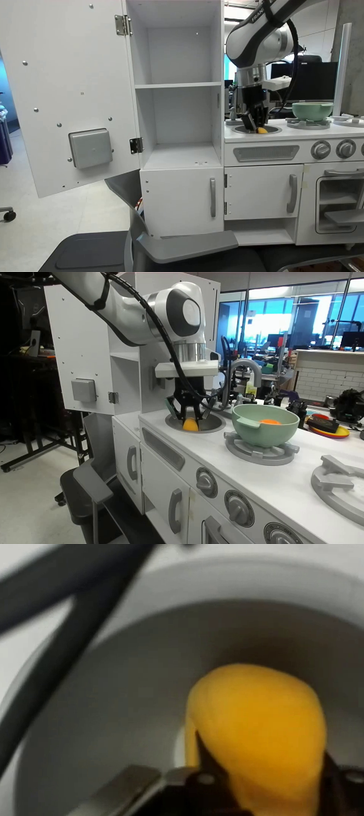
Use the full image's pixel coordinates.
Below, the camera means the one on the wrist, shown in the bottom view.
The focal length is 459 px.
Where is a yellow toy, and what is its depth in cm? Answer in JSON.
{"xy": [260, 713], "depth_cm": 13.1}
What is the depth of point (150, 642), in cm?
13.9
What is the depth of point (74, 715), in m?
0.145
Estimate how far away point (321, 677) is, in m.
0.141
